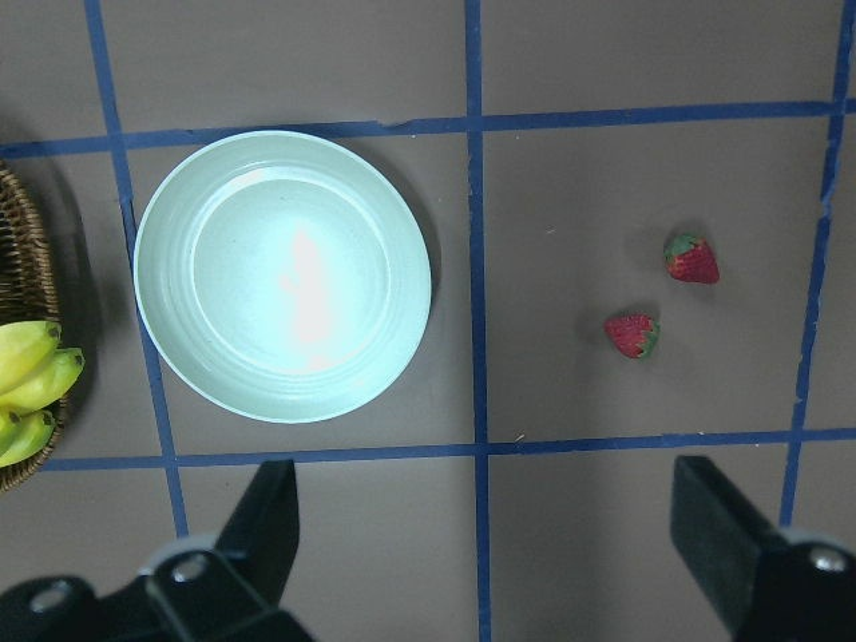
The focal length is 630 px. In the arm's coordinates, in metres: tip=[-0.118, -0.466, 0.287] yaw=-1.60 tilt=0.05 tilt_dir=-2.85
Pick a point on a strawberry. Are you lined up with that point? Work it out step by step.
Strawberry: at (690, 261)
Where the gripper would land: (457, 270)
Gap right in the picture ≈ 0.152 m
Gap up in the picture ≈ 0.008 m
Picture right, in the arm's axes = (cos(yaw), sin(yaw)) = (cos(-1.60), sin(-1.60)) = (-0.029, -1.000)
Picture up, in the arm's axes = (-sin(yaw), cos(yaw)) = (1.000, -0.029)
Move = gap right * picture right + gap up * picture up = 0.152 * (-0.029, -1.000) + 0.008 * (1.000, -0.029) = (0.004, -0.152) m
Target = tip + move = (-0.118, -0.466) + (0.004, -0.152) = (-0.114, -0.618) m
Distance to move = sqrt(0.004^2 + (-0.152)^2) = 0.152 m
Lined up (within 0.02 m)? 0.152 >= 0.02, so no
